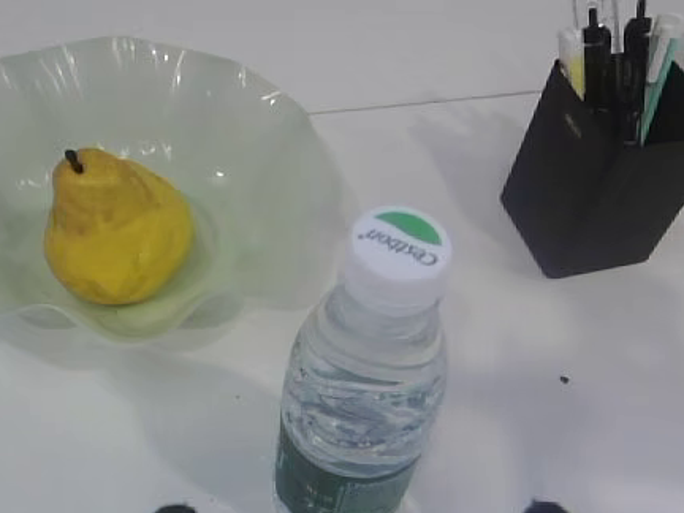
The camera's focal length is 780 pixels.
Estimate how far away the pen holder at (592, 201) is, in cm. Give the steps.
Actual size ~ 9.8 cm
Opposite edges: (534, 119), (676, 213)
Size in pixels = sqrt((676 - 534)**2 + (213 - 119)**2) = 170 px
Depth = focal length * actual size / size in pixels = 780 * 9.8 / 170 = 45.0 cm
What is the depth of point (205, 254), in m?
0.44
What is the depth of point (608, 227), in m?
0.44
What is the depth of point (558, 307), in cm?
46.0
